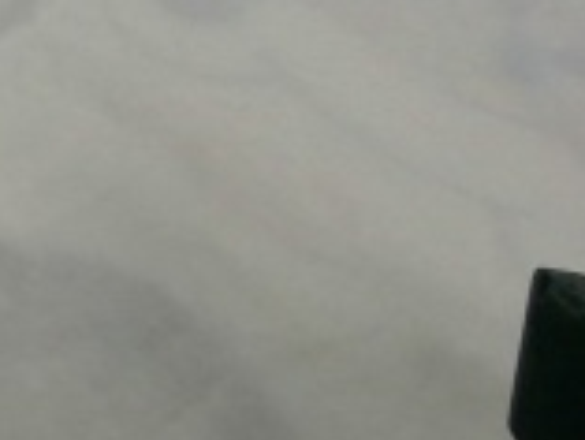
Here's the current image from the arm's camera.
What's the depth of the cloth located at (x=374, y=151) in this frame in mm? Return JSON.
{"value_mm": 178}
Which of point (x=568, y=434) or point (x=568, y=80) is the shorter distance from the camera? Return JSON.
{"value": "point (x=568, y=434)"}
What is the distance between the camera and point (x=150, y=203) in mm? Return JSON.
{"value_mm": 164}
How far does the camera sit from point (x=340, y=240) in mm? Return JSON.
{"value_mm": 165}
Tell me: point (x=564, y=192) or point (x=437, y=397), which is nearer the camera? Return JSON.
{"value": "point (x=437, y=397)"}
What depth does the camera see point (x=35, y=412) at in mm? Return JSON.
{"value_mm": 137}
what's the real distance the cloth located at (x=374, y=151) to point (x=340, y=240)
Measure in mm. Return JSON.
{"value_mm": 24}
